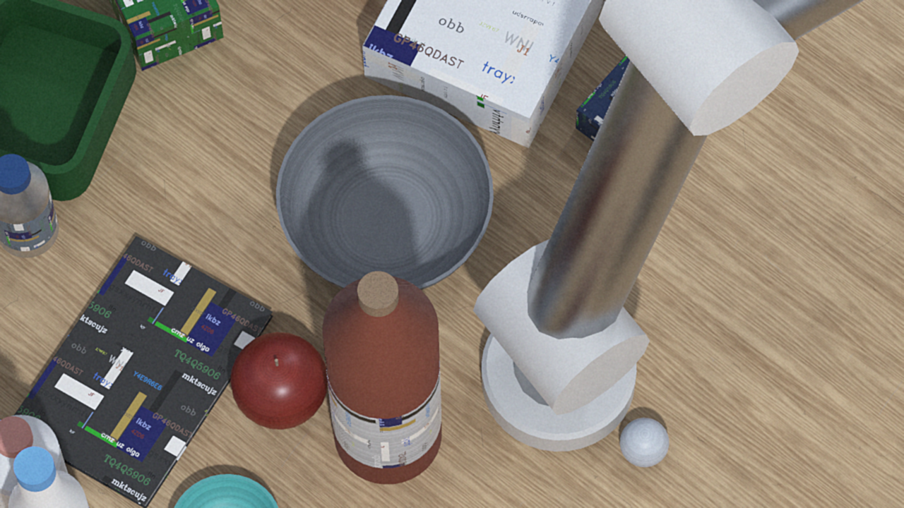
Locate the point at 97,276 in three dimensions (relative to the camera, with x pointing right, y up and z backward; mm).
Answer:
(-293, -18, -3045)

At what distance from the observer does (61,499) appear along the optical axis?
2.79m

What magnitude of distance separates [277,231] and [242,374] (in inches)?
6.50

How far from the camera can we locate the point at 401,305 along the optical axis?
272.8 cm

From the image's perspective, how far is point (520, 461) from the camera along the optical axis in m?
2.98

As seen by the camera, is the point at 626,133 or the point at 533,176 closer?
the point at 626,133

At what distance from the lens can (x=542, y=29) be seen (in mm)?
3061

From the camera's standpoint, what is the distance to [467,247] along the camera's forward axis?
301.8cm

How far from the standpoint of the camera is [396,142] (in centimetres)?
307.2

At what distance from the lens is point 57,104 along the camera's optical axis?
310.3 cm

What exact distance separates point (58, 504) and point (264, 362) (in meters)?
0.24

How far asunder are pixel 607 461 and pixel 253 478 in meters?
0.29

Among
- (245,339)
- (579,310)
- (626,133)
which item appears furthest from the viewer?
(245,339)

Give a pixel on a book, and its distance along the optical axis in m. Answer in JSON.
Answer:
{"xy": [143, 370], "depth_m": 3.001}

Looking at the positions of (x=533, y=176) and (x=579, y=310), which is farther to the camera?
(x=533, y=176)

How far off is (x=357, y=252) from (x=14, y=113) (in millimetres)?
317

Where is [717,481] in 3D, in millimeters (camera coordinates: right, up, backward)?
(214, -184, -2972)

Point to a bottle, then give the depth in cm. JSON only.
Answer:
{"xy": [25, 209], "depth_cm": 297.2}

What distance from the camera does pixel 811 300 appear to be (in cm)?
303.2
